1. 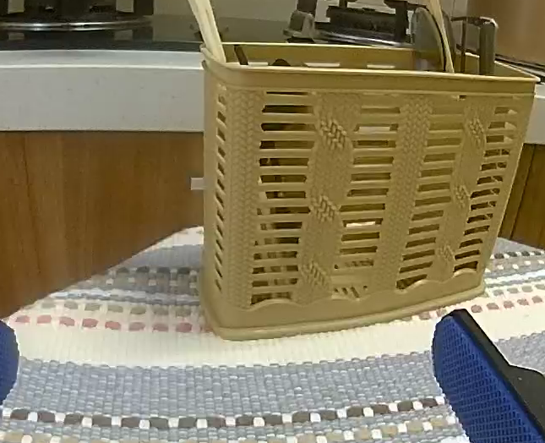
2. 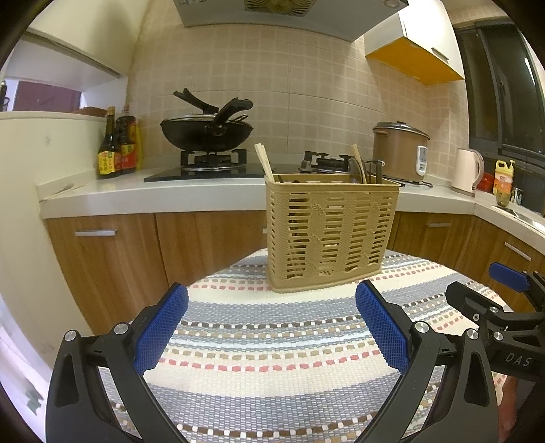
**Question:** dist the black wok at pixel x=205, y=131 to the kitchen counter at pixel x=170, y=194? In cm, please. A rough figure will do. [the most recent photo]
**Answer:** Close to 24 cm.

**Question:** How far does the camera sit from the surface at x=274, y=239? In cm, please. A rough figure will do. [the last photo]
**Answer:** Roughly 25 cm.

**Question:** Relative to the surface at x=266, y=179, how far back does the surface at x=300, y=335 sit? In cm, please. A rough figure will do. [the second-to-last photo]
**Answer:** The surface at x=300, y=335 is farther by 4 cm.

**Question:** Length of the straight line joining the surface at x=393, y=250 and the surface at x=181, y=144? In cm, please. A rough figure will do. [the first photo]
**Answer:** My estimate is 20 cm.

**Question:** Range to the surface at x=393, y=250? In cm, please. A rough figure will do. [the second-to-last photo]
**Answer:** I'd estimate 28 cm.

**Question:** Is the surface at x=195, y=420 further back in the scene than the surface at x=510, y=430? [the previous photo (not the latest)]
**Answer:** yes

